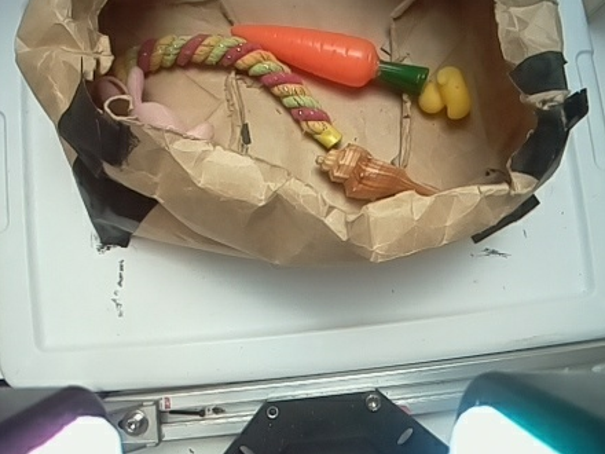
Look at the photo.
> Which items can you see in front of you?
Paper bag, carrot, twisted rope-like item, shell, yellow object, pink object
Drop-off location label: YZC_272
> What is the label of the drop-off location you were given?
YZC_272
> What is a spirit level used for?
It is used to check whether a surface is perfectly horizontal or vertical.
> How far back from the lens is the shell-shaped toy at [367, 172]? Reply in plain English.
Looks like 27.7 cm.
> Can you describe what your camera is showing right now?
An open, crumpled brown paper bag patched with black tape sits on a white surface, holding a toy carrot, a shell and a few other colourful objects.
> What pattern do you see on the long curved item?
It has twisted, spiralling bands of several colours.
> Camera distance of the point at [261, 150]? Reply in plain English.
The camera is 29.6 cm from the point at [261, 150].
> farther from camera: the point at [264, 208] than the carrot at [311, 52]? Answer yes or no.
no
